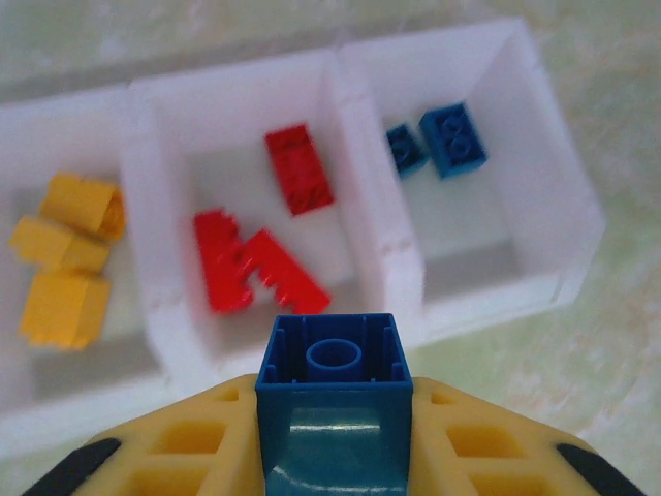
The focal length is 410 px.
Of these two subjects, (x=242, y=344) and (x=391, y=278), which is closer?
(x=391, y=278)

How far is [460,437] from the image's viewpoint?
0.230 ft

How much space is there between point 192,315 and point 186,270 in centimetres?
2.5

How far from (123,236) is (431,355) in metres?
0.23

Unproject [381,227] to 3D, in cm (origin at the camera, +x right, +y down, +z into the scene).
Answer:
(2.7, -1.1, 21.7)

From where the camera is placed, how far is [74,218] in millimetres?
249

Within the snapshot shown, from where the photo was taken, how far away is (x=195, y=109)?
24.5 centimetres

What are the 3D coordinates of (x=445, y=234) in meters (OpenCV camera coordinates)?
(0.085, -0.010, 0.298)

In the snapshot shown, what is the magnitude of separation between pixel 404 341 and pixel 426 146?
150 mm

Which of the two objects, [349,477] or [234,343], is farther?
[234,343]

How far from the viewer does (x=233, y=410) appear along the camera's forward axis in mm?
73

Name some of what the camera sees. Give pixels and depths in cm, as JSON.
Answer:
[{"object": "small blue lego", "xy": [333, 357], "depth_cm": 10.0}]

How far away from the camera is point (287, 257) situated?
254 millimetres

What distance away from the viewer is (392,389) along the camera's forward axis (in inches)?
3.07

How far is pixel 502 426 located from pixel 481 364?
0.23 metres

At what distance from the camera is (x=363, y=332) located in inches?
4.09

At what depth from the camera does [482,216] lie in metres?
0.30

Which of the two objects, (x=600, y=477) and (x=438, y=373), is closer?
(x=600, y=477)
